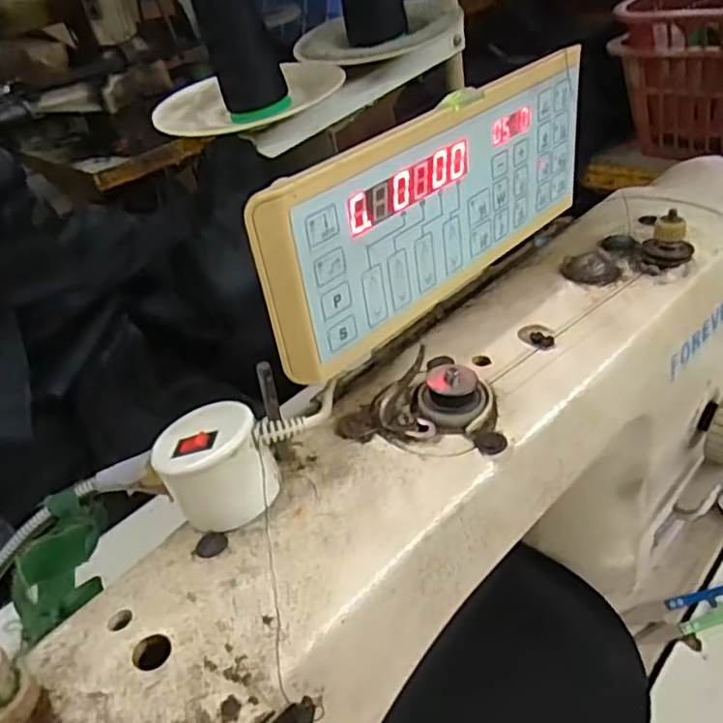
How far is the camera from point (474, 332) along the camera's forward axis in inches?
12.23

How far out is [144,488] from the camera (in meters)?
0.239

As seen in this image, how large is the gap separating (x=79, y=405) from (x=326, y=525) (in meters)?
0.605

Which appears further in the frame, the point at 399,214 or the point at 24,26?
the point at 24,26

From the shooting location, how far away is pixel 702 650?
402 millimetres

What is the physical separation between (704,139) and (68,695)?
1001 mm

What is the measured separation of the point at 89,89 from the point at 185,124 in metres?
1.218

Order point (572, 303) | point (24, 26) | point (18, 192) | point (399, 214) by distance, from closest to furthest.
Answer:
point (399, 214), point (572, 303), point (18, 192), point (24, 26)

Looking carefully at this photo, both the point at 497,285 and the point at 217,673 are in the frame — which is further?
the point at 497,285

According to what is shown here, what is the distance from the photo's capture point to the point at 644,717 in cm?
37.3

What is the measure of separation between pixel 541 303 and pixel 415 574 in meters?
0.156

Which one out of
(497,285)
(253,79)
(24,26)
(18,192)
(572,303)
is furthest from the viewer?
(24,26)

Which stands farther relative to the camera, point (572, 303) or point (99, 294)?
point (99, 294)

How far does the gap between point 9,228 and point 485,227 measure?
650 millimetres

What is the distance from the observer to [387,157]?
10.34 inches

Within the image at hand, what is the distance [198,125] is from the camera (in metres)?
0.414

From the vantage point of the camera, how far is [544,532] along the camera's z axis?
0.413m

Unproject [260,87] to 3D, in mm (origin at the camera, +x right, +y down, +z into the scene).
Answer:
(-63, -172, 416)

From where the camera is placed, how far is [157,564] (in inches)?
8.86

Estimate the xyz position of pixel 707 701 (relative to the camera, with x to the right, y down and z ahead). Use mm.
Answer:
(197, 194, 377)

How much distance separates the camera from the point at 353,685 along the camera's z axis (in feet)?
0.704

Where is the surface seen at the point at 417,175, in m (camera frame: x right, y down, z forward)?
(0.024, -0.079, 0.281)

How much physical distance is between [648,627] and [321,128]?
1.304 feet
